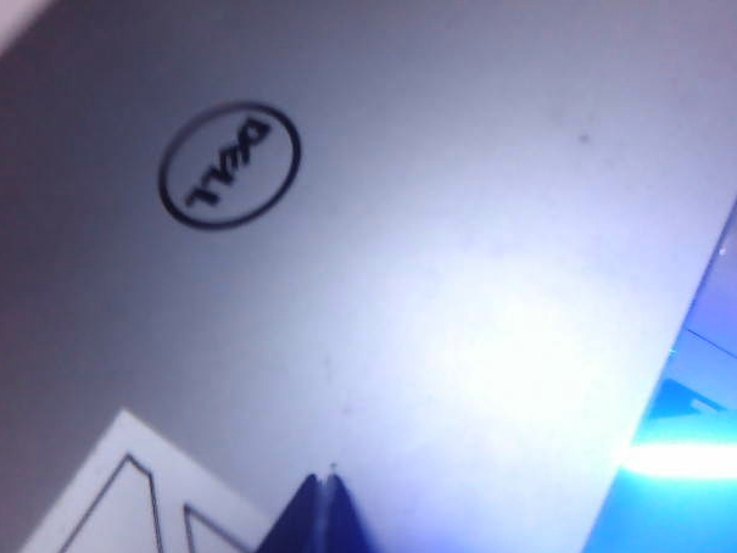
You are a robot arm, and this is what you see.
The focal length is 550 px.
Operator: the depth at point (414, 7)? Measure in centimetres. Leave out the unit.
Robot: 13.5
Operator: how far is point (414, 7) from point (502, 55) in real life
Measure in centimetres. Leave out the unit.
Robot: 2.8
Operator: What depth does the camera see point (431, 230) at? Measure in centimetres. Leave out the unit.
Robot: 10.8
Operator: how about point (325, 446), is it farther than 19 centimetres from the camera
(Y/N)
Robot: N
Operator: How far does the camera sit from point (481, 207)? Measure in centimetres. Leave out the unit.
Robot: 10.8
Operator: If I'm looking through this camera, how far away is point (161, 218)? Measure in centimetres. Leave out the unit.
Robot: 12.6
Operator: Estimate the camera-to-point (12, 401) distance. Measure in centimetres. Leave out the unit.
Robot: 11.4
